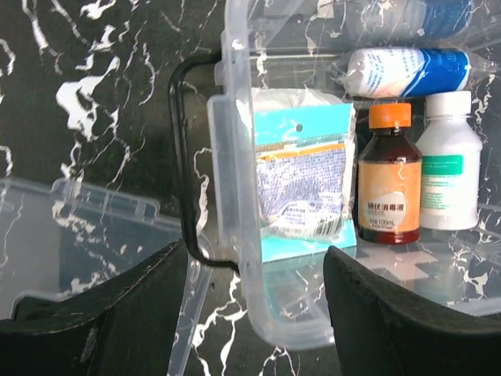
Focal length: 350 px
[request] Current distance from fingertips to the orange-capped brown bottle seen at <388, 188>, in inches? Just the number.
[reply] 5.3
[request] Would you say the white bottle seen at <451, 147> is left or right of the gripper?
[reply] right
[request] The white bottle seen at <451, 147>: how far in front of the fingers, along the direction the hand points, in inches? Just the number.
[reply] 4.3
